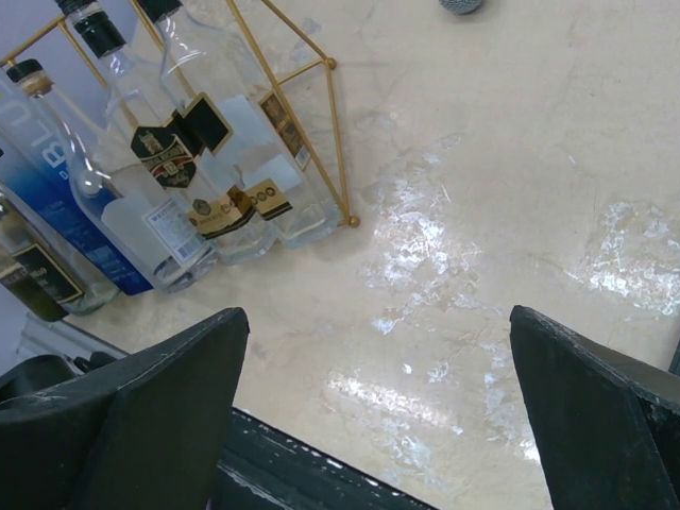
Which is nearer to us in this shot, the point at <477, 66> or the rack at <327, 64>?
That would be the point at <477, 66>.
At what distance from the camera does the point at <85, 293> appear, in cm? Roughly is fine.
The camera is 61 cm from the point at <85, 293>.
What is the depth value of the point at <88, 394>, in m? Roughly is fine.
That's 0.08 m.
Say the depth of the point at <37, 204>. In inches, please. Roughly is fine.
21 in, roughly.
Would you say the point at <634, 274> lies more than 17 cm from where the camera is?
yes
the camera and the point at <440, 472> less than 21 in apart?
yes
